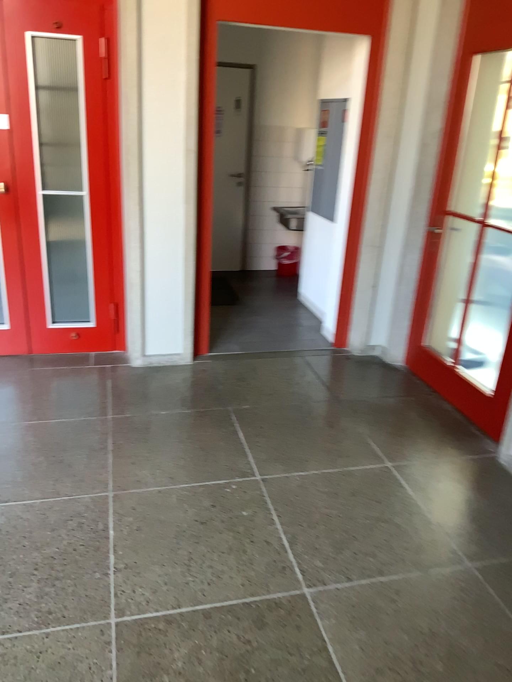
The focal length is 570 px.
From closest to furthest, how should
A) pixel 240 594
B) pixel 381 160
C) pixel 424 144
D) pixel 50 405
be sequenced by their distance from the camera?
pixel 240 594, pixel 50 405, pixel 424 144, pixel 381 160

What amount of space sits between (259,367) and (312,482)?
1280 millimetres

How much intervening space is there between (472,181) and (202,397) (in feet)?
6.84

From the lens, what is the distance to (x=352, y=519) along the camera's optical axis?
7.91ft

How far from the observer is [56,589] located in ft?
6.47

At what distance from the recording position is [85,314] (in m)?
4.15

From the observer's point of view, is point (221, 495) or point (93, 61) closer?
point (221, 495)

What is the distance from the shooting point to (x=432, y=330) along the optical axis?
375 centimetres

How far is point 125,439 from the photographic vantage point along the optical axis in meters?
2.89

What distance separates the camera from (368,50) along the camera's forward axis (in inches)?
141

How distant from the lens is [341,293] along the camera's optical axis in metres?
4.11

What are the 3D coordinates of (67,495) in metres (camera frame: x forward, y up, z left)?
(2.44, -0.70, 0.81)

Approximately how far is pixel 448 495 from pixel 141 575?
141cm

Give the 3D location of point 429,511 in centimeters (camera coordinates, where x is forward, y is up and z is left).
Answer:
(249, -78, -76)

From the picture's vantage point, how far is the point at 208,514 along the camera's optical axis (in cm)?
239

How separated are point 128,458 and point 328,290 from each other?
2.33 m

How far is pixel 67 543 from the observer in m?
2.17

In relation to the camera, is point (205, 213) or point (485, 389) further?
point (205, 213)

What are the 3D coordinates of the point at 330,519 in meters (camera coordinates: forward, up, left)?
(2.40, -0.79, -0.32)

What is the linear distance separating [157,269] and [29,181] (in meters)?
0.92

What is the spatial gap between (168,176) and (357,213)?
1331mm

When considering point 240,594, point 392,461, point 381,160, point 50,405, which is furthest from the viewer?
point 381,160

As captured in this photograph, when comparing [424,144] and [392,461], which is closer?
[392,461]
